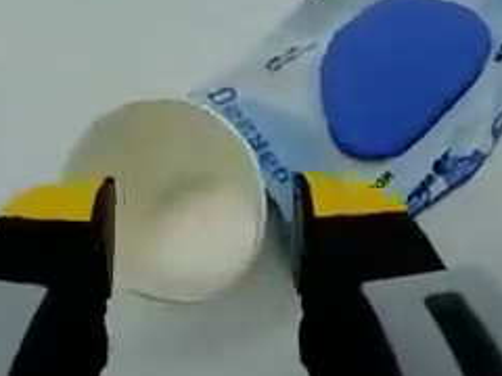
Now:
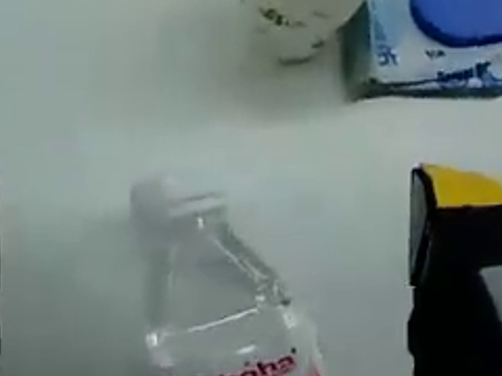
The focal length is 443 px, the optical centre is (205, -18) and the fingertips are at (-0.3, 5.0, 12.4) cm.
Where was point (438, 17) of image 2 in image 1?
[369, 134]
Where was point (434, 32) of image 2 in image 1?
[370, 154]
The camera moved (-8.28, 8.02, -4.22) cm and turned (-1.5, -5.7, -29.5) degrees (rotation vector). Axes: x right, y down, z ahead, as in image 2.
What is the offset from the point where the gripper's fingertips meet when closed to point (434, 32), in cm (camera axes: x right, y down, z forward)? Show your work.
In image 1: (370, 154)
Lens distortion: too large to triangulate
Depth ≈ 22.5 cm
Right of the camera ≈ 12.9 cm
Down from the camera ≈ 2.8 cm
Offset = (right, down, depth) − fingertips = (12.9, 2.8, 22.5) − (-0.3, 5.0, 12.4) = (13.2, -2.2, 10.1) cm
Would closing now pinch that exact spot? no
